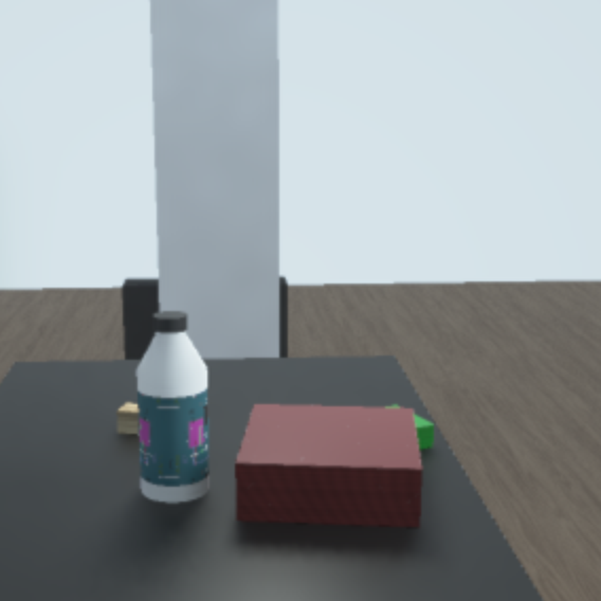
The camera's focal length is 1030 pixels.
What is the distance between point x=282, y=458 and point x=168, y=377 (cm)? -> 12.0 cm
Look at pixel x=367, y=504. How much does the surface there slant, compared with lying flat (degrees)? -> 90°
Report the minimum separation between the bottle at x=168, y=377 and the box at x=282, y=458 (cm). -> 3.3 cm
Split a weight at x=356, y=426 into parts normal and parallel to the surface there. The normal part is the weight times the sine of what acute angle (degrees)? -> 90°
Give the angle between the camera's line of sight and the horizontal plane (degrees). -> 13°
